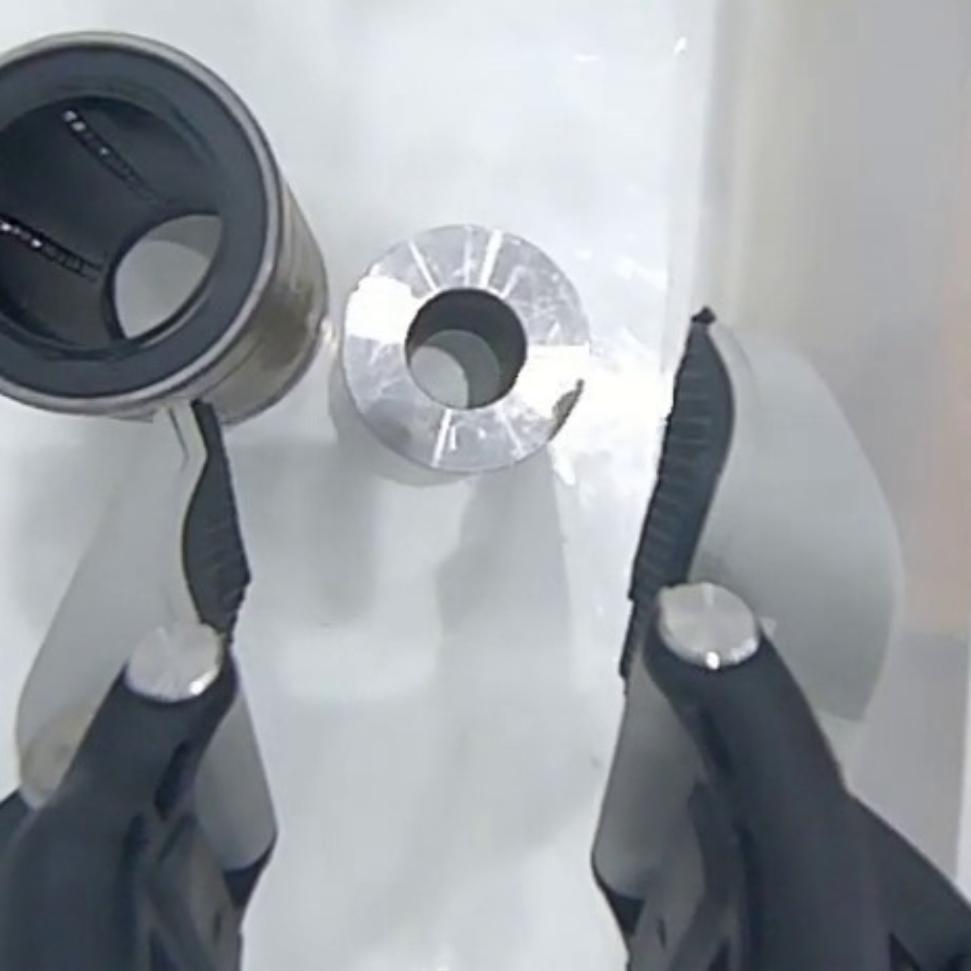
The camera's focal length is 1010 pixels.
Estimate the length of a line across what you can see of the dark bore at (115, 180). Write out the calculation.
Real size ≈ 5.2 cm
Opposite edges: (106, 417), (122, 35)
Apparent size = √((122 − 106)² + (417 − 35)²) = 382 px
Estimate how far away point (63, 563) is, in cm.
19.8
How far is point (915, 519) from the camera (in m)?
0.13
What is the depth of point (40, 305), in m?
0.15
